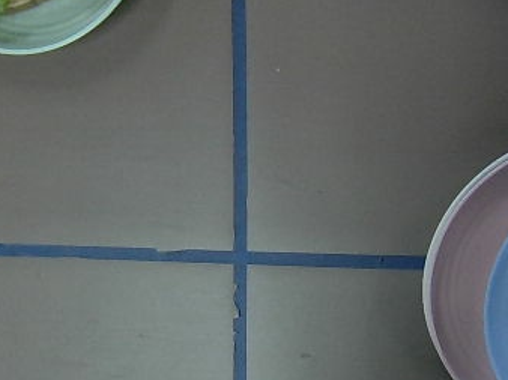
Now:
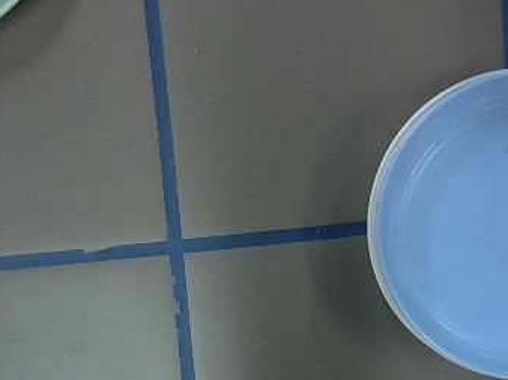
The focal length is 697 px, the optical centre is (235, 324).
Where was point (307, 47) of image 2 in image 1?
[394, 73]
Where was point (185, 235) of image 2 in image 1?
[250, 247]
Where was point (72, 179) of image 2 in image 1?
[151, 183]
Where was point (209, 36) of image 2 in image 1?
[295, 54]
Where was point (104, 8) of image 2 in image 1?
[194, 16]
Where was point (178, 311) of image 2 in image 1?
[236, 316]
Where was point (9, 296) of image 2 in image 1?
[88, 283]
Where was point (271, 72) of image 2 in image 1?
[353, 96]
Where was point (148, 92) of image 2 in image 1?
[228, 105]
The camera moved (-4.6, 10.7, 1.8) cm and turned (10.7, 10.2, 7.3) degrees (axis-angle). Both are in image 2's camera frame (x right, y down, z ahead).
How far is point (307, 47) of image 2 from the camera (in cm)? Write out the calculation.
Same point in image 1: (394, 73)
Lens distortion: small
Without the rotation = (394, 73) rotated by (-10.7, -10.2, -7.3) degrees = (240, 207)
Shift in y = 207 - 47 = 160 px
Pixels from centre = 207 - 324 = -117 px
Depth = (focal length × move down - pixels from centre × move ahead) / shift = (697 × 10.7 - (-117) × 1.8) / 160 = (7457.9 - (-210.6)) / 160 = 7668.5 / 160 = 47.9 cm
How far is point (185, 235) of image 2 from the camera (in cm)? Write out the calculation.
Same point in image 1: (250, 247)
Lens distortion: small
Without the rotation = (250, 247) rotated by (-10.7, -10.2, -7.3) degrees = (123, 384)
Shift in y = 384 - 235 = 149 px
Pixels from centre = 384 - 324 = 60 px
Depth = (focal length × move down - pixels from centre × move ahead) / shift = (697 × 10.7 - 60 × 1.8) / 149 = (7457.9 - 108) / 149 = 7349.9 / 149 = 49.3 cm
